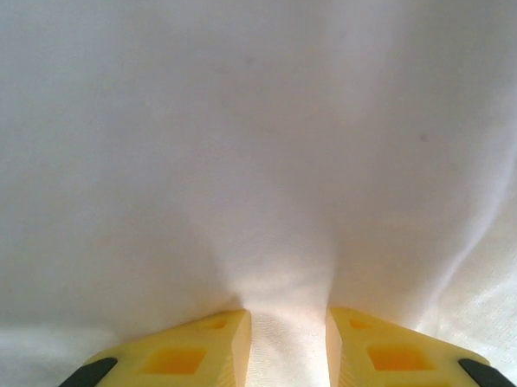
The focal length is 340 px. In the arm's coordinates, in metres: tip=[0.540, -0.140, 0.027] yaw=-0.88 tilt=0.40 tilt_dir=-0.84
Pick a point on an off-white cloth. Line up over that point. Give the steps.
Off-white cloth: at (280, 154)
Going straight down, the gripper lands at: (280, 316)
Offset right in the picture: about 0.000 m
Offset up in the picture: about 0.048 m
Picture right, in the arm's axes = (cos(yaw), sin(yaw)) = (cos(-0.88), sin(-0.88)) = (0.637, -0.771)
Picture up, in the arm's axes = (-sin(yaw), cos(yaw)) = (0.771, 0.637)
Move = offset right * picture right + offset up * picture up = 0.000 * (0.637, -0.771) + 0.048 * (0.771, 0.637) = (0.037, 0.031) m
Goal = tip + move = (0.540, -0.140) + (0.037, 0.031) = (0.577, -0.109) m
Length of the move = sqrt(0.037^2 + 0.031^2) = 0.048 m
Already lined up (within 0.02 m)? 0.048 >= 0.02, so no
